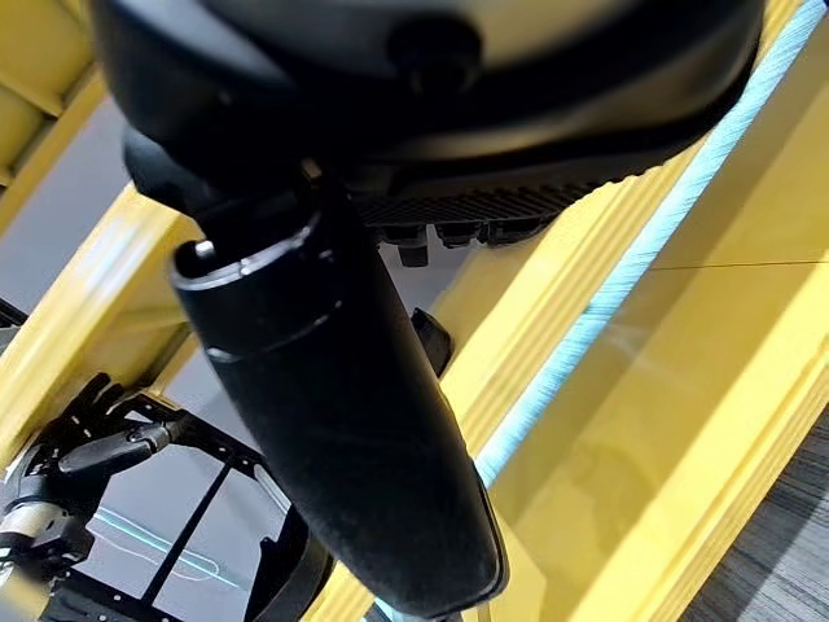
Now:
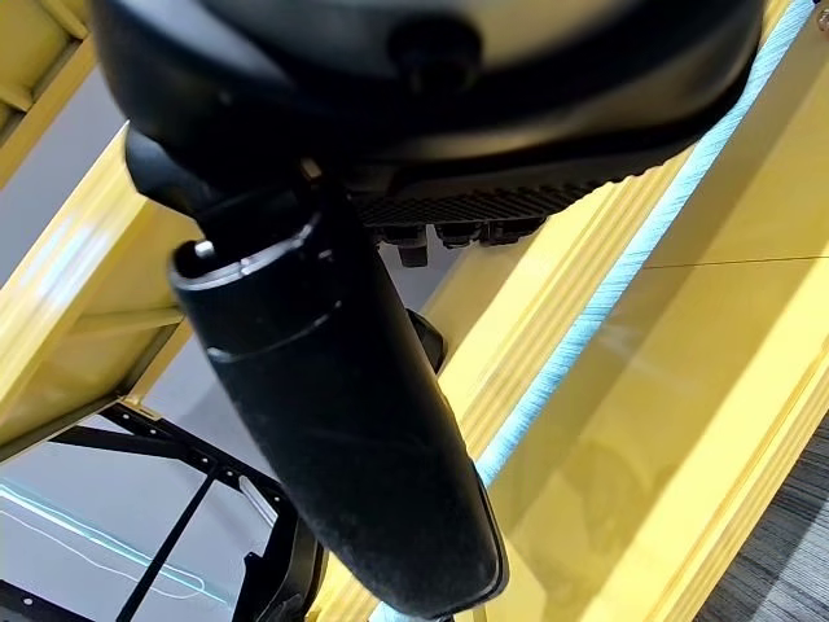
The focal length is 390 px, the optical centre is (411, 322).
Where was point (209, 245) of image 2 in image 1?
on the gripper
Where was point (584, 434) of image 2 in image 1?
[588, 430]
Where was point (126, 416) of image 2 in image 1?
[148, 406]
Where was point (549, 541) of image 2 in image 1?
[551, 531]
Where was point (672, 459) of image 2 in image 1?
[671, 455]
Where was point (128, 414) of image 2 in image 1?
[151, 404]
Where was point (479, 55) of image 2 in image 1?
on the gripper
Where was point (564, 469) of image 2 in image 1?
[567, 464]
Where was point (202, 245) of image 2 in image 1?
on the gripper
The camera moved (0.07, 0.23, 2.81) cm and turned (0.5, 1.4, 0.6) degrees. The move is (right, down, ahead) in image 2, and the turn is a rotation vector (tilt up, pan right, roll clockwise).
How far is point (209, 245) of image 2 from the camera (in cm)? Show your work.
In image 1: it moves with the camera, so can't triangulate
Depth by eye ≈ 6.5 cm
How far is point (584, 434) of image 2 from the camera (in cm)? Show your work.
In image 1: (588, 430)
Lens distortion: small
Without the rotation = (588, 430) rotated by (-0.5, -1.4, -0.6) degrees = (578, 431)
Disparity in x = 578 - 584 = -6 px, too small to triangulate
Depth by eye ≈ 70.8 cm
